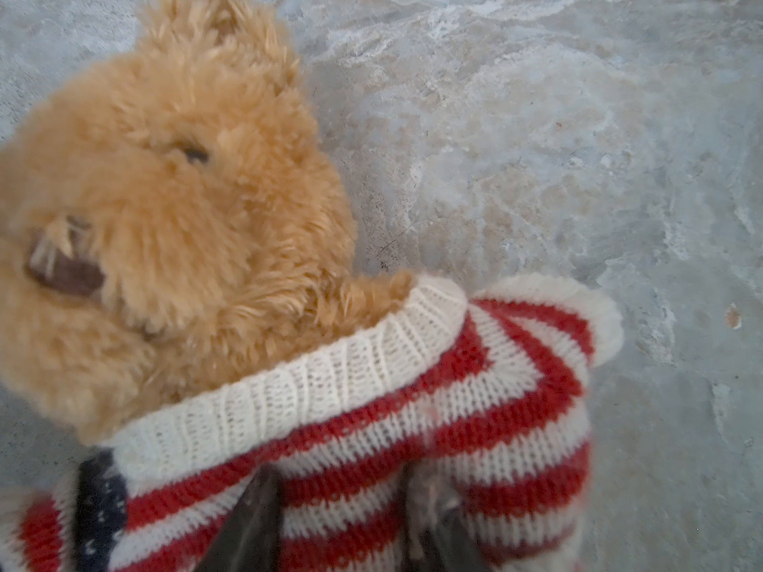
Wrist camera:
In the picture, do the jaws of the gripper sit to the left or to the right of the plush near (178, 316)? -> right
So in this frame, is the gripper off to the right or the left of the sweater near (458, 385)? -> left
